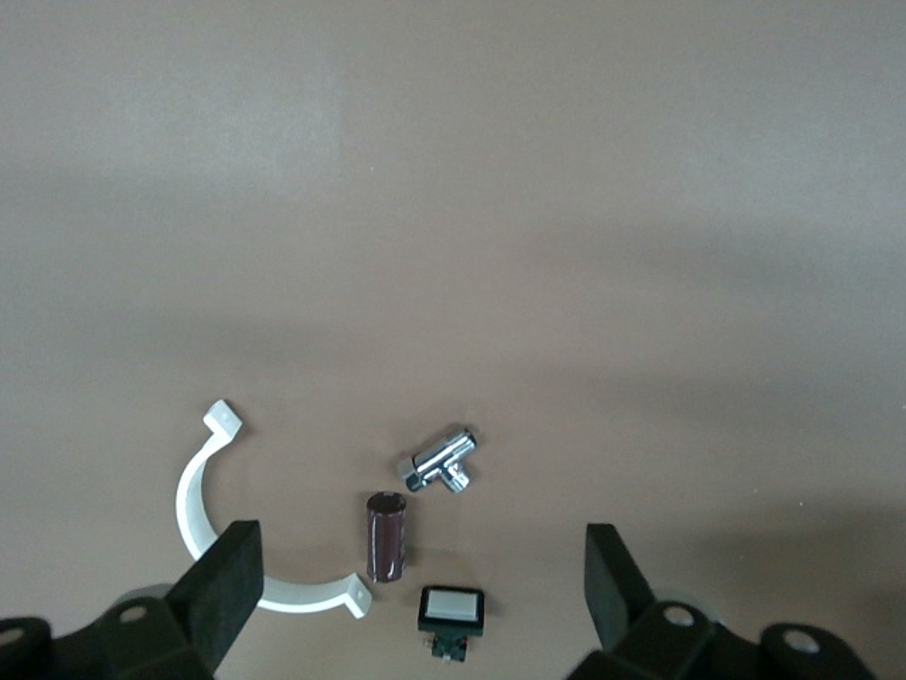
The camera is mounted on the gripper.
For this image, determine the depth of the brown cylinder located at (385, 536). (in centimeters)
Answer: 40.2 cm
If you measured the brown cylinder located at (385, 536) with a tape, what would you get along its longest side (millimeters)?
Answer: 68 mm
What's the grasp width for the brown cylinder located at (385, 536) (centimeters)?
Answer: 2.7 cm
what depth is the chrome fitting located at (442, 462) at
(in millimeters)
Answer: 389 mm
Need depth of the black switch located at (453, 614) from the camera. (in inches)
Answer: 16.4 in
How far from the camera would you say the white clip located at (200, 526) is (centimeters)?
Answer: 42.5 cm
